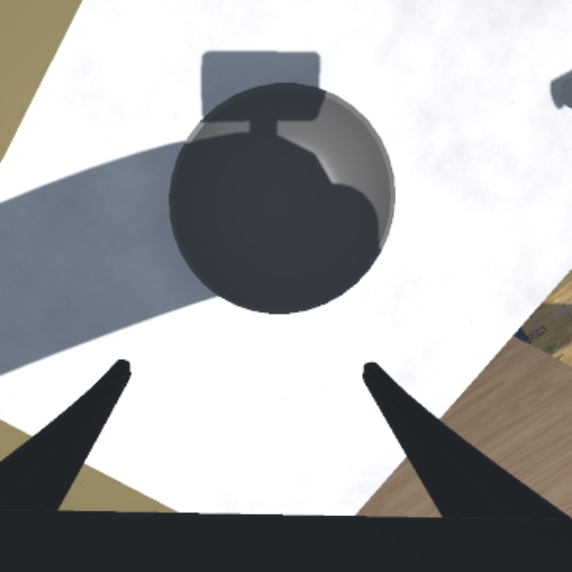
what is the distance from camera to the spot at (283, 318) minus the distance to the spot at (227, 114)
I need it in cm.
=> about 6.4 cm
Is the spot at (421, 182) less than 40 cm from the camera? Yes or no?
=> yes
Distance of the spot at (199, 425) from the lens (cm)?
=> about 29.1 cm
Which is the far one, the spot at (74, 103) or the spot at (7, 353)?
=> the spot at (7, 353)
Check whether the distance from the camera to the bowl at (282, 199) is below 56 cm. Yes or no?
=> yes
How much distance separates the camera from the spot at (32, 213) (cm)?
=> about 23.1 cm
